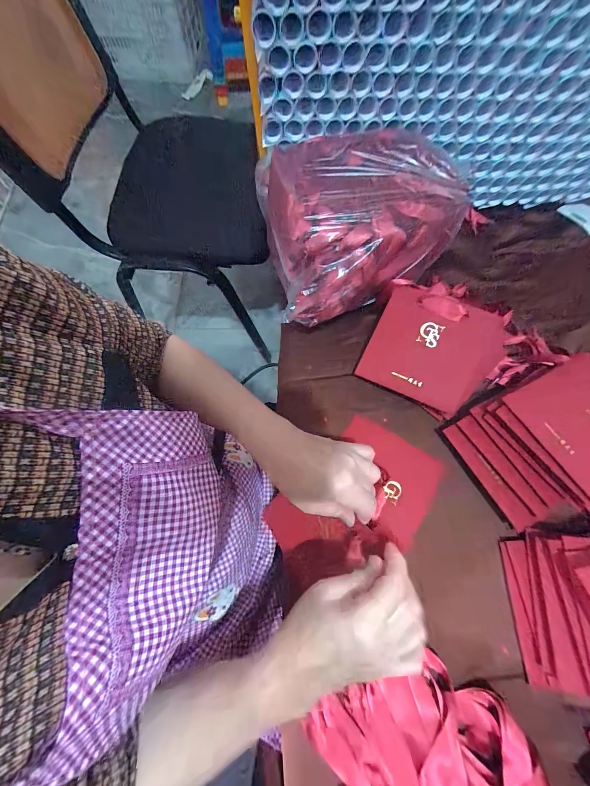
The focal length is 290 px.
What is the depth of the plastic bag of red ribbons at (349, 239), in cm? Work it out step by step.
Endpoints: (268, 242), (470, 199)
Actual size ≈ 30.0 cm
Size in the image = √((470 − 268)² + (242 − 199)²) = 207 px
Depth = focal length × actual size ÷ size in the image = 290 × 30.0 ÷ 207 = 42.0 cm
